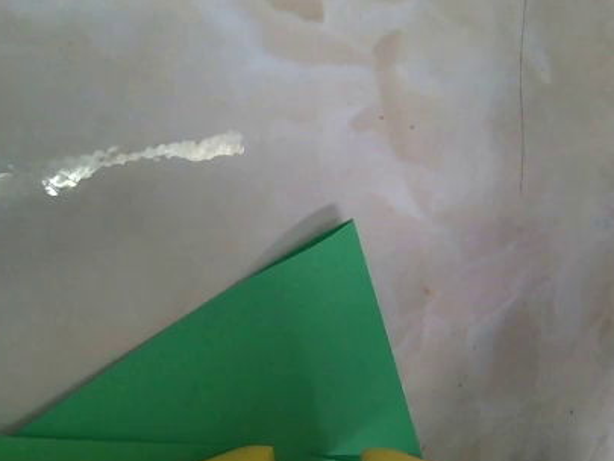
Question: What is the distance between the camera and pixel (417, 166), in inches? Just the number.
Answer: 4.3

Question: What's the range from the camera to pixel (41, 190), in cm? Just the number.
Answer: 6.8

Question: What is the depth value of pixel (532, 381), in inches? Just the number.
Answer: 5.8

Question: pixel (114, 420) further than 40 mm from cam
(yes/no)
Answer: Yes.

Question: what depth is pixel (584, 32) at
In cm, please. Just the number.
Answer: 14.4

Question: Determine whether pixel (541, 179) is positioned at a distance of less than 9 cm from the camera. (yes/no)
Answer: No.

